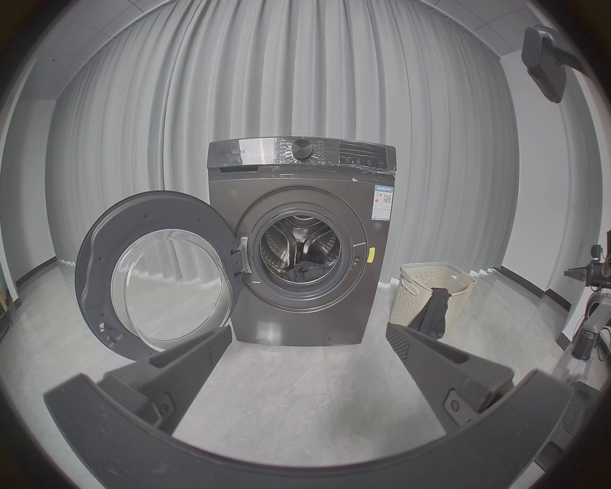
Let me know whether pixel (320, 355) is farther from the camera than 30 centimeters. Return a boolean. True
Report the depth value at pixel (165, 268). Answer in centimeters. 106.0 centimeters
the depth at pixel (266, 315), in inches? 24.8 inches
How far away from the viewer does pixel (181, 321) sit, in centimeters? 74.2 centimeters
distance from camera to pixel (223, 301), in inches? 16.1 inches
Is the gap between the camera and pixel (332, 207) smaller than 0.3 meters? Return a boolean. False
